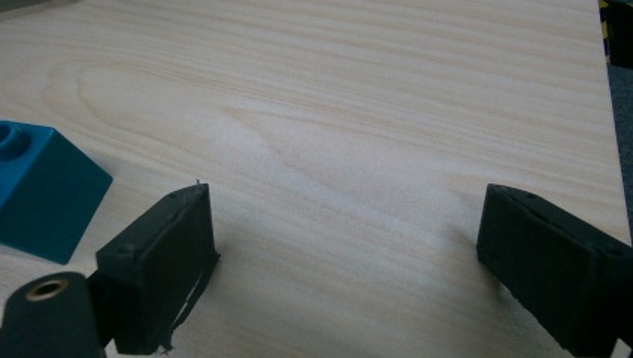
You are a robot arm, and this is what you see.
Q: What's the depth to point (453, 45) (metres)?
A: 0.146 metres
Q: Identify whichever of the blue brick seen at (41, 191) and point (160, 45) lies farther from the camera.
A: Point (160, 45)
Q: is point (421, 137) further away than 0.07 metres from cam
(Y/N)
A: Y
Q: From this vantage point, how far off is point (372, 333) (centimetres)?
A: 9.0 centimetres
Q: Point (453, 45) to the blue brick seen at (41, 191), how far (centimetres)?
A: 16.1 centimetres
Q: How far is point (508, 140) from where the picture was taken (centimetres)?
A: 12.0 centimetres
